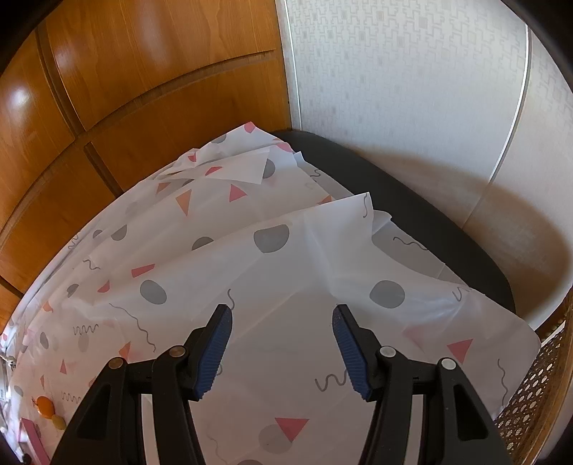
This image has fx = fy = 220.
Give me the range from the camera to pixel (x=291, y=95). (Unit: centimetres) Round it. Reply in plain English.
The camera sees pixel (x=291, y=95) at a depth of 40 cm.
Quick one: depth of pixel (x=226, y=210)? (Unit: centimetres) Round it. Reply in plain English.
The camera's distance to pixel (x=226, y=210) comes out to 28 cm.
How far away does pixel (x=271, y=412) sit from the point where this was shot? (Unit: centimetres) Round it. Reply in plain English.
The distance between the lens and pixel (x=271, y=412) is 15 cm.
I need to know which of pixel (x=173, y=337) and pixel (x=260, y=210) is farther from the camera. Reply in plain English.
As for pixel (x=173, y=337) and pixel (x=260, y=210), the farther away is pixel (x=260, y=210).
Pixel (x=96, y=214) vs pixel (x=208, y=307): is the first one nearer the camera? Return a boolean.
False
